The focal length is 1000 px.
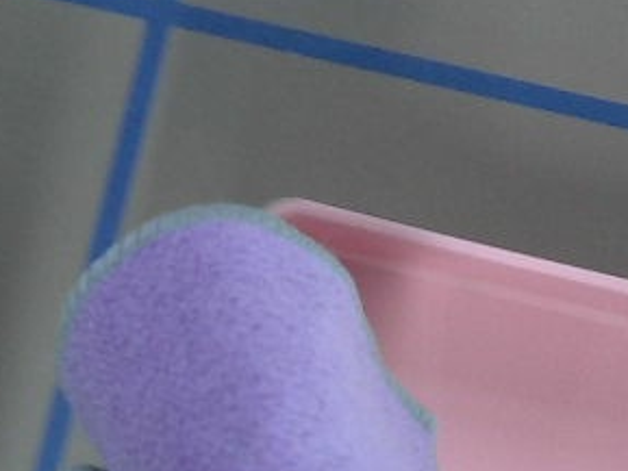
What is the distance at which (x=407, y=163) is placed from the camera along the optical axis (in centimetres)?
41.8

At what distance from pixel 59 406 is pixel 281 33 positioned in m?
0.176

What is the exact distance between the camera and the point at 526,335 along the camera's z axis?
420 millimetres

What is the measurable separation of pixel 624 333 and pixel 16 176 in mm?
255

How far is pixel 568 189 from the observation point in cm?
42.8

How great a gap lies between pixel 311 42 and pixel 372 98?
1.34 inches

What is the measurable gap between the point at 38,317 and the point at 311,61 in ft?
0.500

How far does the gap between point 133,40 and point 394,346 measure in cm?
16.3

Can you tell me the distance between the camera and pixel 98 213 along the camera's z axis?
1.308ft

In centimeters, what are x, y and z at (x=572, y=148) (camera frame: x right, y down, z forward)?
(10.5, -3.6, 42.8)

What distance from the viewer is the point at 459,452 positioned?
416 millimetres

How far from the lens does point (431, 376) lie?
0.414 m

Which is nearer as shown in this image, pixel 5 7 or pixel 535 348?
pixel 5 7

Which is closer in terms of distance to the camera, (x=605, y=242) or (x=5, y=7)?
(x=5, y=7)

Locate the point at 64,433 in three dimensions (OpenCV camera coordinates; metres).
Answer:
(-0.100, 0.080, 0.397)

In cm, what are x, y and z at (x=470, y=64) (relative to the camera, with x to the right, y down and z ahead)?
(6.4, -7.1, 42.2)

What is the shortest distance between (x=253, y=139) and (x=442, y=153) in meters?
0.078

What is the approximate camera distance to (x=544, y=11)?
0.426m

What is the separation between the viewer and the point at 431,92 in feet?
1.376

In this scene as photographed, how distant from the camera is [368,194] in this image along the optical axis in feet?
1.363
